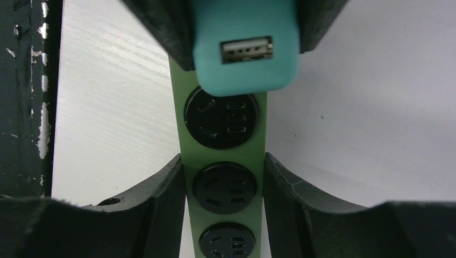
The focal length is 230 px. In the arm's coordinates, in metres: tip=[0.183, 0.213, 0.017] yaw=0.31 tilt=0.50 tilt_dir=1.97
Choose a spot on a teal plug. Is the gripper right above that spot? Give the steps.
Teal plug: pixel (246, 49)
Spot straight below the gripper: (224, 156)
Error right in the picture ≈ 0.009 m
Error up in the picture ≈ 0.068 m
Picture right, in the arm's axes = (cos(yaw), sin(yaw)) = (cos(0.31), sin(0.31)) = (0.952, 0.305)
Picture up, in the arm's axes = (-sin(yaw), cos(yaw)) = (-0.305, 0.952)
Move = error right * picture right + error up * picture up = 0.009 * (0.952, 0.305) + 0.068 * (-0.305, 0.952) = (-0.012, 0.067) m
Target = tip + move = (0.183, 0.213) + (-0.012, 0.067) = (0.171, 0.280) m
Length of the move = sqrt((-0.012)^2 + 0.067^2) = 0.068 m
Lined up (within 0.02 m)? 0.068 >= 0.02, so no
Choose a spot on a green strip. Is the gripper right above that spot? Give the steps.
Green strip: pixel (246, 155)
Spot straight below the gripper: (224, 156)
Error right in the picture ≈ 0.013 m
Error up in the picture ≈ 0.014 m
Picture right, in the arm's axes = (cos(yaw), sin(yaw)) = (cos(0.31), sin(0.31)) = (0.952, 0.305)
Picture up, in the arm's axes = (-sin(yaw), cos(yaw)) = (-0.305, 0.952)
Move = error right * picture right + error up * picture up = 0.013 * (0.952, 0.305) + 0.014 * (-0.305, 0.952) = (0.008, 0.017) m
Target = tip + move = (0.183, 0.213) + (0.008, 0.017) = (0.191, 0.230) m
Length of the move = sqrt(0.008^2 + 0.017^2) = 0.019 m
Lined up (within 0.02 m)? 0.019 < 0.02, so yes
